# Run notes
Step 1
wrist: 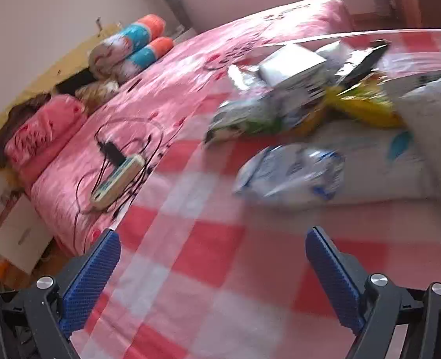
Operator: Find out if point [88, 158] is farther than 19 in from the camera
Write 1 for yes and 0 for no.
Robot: 1
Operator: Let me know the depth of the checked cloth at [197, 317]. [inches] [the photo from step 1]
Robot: 6.4 in
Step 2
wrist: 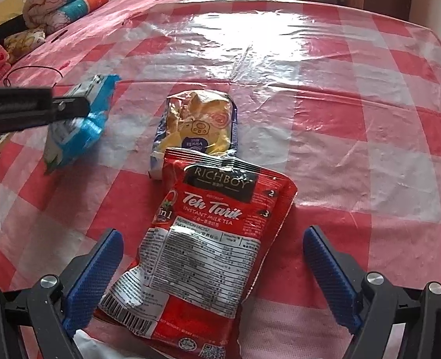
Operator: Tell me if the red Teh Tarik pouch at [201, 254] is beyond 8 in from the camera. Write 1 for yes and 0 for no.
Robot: 0
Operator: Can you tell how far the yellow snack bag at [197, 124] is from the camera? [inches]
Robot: 6.4 in
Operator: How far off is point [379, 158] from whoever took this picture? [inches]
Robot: 5.4 in
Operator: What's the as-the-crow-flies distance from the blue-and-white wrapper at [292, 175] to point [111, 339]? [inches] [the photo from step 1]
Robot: 8.6 in
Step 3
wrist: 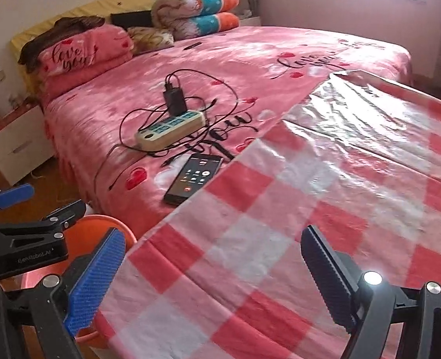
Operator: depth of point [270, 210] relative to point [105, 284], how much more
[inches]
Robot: 5.7 in
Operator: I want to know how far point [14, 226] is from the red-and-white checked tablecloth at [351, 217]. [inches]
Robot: 11.4 in
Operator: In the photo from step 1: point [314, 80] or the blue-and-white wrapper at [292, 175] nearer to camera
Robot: the blue-and-white wrapper at [292, 175]
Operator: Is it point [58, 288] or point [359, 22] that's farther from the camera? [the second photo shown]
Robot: point [359, 22]
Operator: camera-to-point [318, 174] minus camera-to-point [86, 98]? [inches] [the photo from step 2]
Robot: -1.0 in
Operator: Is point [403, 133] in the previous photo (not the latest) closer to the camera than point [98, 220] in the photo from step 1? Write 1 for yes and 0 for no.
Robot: 1
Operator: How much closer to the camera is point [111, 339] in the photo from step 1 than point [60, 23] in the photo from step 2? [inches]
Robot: 41.4 in
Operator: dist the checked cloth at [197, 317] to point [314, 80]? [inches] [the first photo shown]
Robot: 8.4 in
